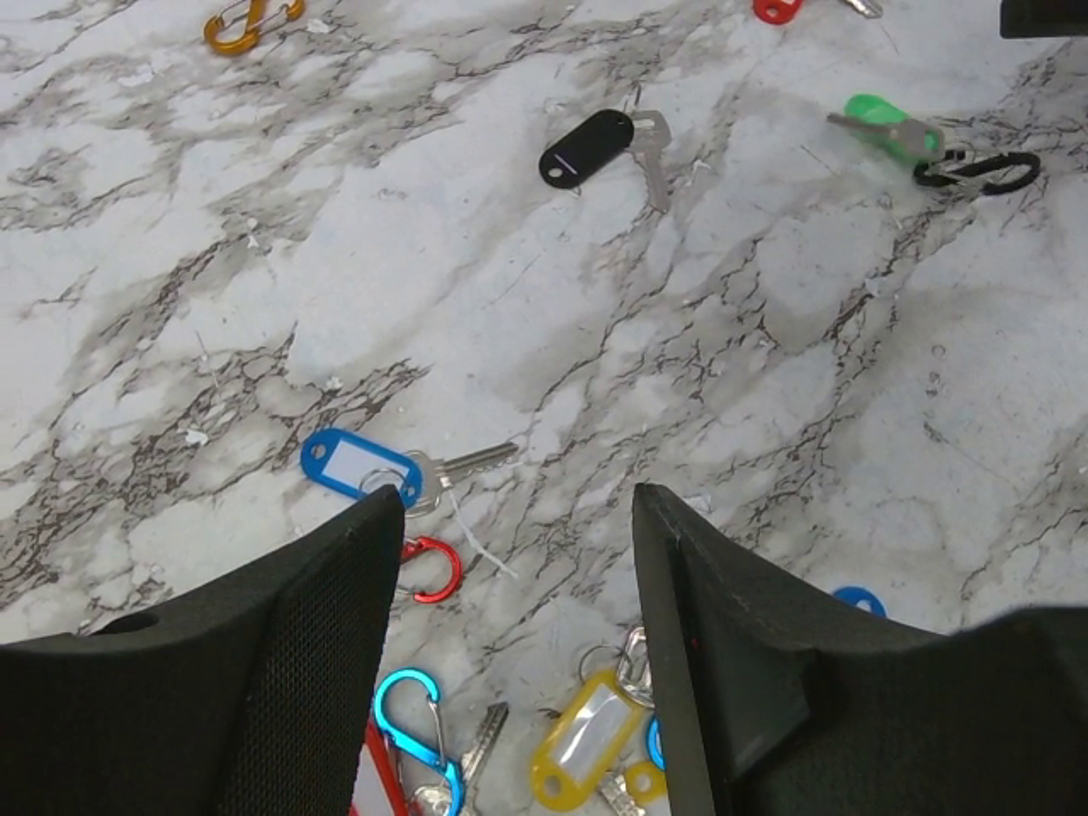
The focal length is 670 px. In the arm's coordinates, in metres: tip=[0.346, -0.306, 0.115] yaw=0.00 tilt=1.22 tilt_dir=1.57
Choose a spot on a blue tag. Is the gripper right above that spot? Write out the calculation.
Blue tag: at (342, 459)
Going straight down, the gripper lands at: (525, 560)
Offset right in the image: about -0.069 m
Offset up in the image: about 0.037 m
Image right, in the arm's axes = (cos(yaw), sin(yaw)) = (cos(0.00), sin(0.00)) = (1.000, 0.000)
Image up, in the arm's axes = (-sin(yaw), cos(yaw)) = (0.000, 1.000)
Move = offset right * image right + offset up * image up = -0.069 * (1.000, 0.000) + 0.037 * (0.000, 1.000) = (-0.069, 0.037) m
Target = tip + move = (0.346, -0.306) + (-0.069, 0.037) = (0.277, -0.269) m
Length of the move = sqrt((-0.069)^2 + 0.037^2) = 0.078 m
Lined up (within 0.02 m)? 0.078 >= 0.02, so no
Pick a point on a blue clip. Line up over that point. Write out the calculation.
Blue clip: at (405, 743)
Going straight down, the gripper lands at: (525, 560)
Offset right in the image: about -0.040 m
Offset up in the image: about -0.060 m
Image right, in the arm's axes = (cos(yaw), sin(yaw)) = (cos(0.00), sin(0.00)) = (1.000, 0.000)
Image up, in the arm's axes = (-sin(yaw), cos(yaw)) = (0.000, 1.000)
Move = offset right * image right + offset up * image up = -0.040 * (1.000, 0.000) + (-0.060) * (0.000, 1.000) = (-0.040, -0.060) m
Target = tip + move = (0.346, -0.306) + (-0.040, -0.060) = (0.306, -0.366) m
Length of the move = sqrt((-0.040)^2 + (-0.060)^2) = 0.072 m
Already lined up (within 0.02 m)? 0.072 >= 0.02, so no
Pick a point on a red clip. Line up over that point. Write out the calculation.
Red clip: at (447, 551)
Going straight down, the gripper lands at: (525, 560)
Offset right in the image: about -0.028 m
Offset up in the image: about 0.003 m
Image right, in the arm's axes = (cos(yaw), sin(yaw)) = (cos(0.00), sin(0.00)) = (1.000, 0.000)
Image up, in the arm's axes = (-sin(yaw), cos(yaw)) = (0.000, 1.000)
Move = offset right * image right + offset up * image up = -0.028 * (1.000, 0.000) + 0.003 * (0.000, 1.000) = (-0.028, 0.003) m
Target = tip + move = (0.346, -0.306) + (-0.028, 0.003) = (0.318, -0.303) m
Length of the move = sqrt((-0.028)^2 + 0.003^2) = 0.028 m
Already lined up (within 0.02 m)? 0.028 >= 0.02, so no
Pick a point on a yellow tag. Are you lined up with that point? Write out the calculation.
Yellow tag: at (572, 760)
Going straight down, the gripper lands at: (525, 560)
Offset right in the image: about 0.015 m
Offset up in the image: about -0.065 m
Image right, in the arm's axes = (cos(yaw), sin(yaw)) = (cos(0.00), sin(0.00)) = (1.000, 0.000)
Image up, in the arm's axes = (-sin(yaw), cos(yaw)) = (0.000, 1.000)
Move = offset right * image right + offset up * image up = 0.015 * (1.000, 0.000) + (-0.065) * (0.000, 1.000) = (0.015, -0.065) m
Target = tip + move = (0.346, -0.306) + (0.015, -0.065) = (0.361, -0.371) m
Length of the move = sqrt(0.015^2 + (-0.065)^2) = 0.067 m
Lined up (within 0.02 m)? 0.067 >= 0.02, so no
